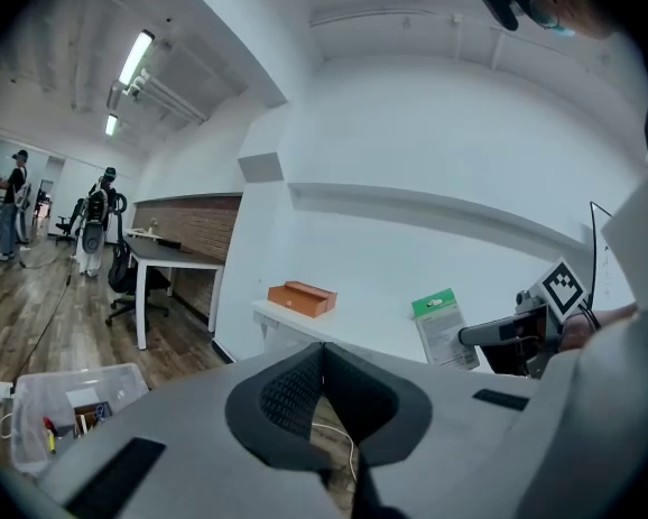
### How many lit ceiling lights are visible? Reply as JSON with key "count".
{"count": 2}

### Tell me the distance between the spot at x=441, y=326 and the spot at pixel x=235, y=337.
Approximately 149.1 cm.

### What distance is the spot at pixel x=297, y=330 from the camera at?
The spot at pixel x=297, y=330 sits about 56.5 cm away.

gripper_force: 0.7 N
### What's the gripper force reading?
0.7 N

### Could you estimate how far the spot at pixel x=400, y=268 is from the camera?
Maybe 107.0 cm.

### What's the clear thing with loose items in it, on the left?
It's a translucent plastic bin.

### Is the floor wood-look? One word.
Yes

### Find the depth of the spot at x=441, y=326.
22.0 cm or so.

